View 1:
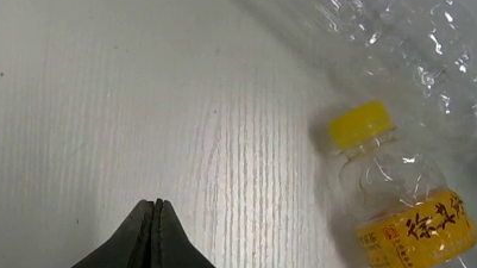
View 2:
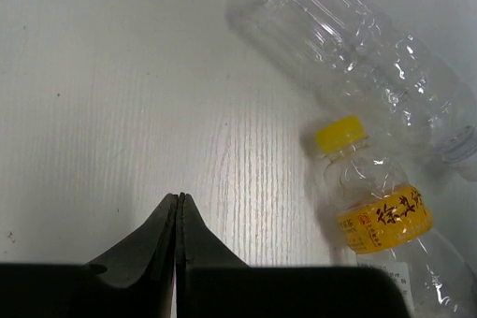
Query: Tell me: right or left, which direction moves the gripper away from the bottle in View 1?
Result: Left.
